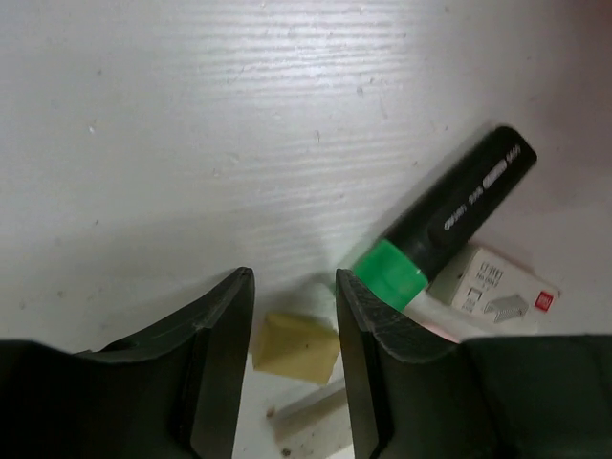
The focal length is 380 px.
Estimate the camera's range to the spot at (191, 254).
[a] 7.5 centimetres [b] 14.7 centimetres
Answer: [b]
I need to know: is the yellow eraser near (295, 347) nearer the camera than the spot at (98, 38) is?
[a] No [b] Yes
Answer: [a]
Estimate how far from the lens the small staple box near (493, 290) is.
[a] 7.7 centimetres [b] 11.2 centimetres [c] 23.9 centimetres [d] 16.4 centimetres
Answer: [d]
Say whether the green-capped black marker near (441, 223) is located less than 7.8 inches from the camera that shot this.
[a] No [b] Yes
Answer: [b]
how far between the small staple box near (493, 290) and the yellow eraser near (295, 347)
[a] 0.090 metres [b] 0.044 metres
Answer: [a]
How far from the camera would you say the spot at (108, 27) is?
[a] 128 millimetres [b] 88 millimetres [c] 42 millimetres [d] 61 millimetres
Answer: [a]
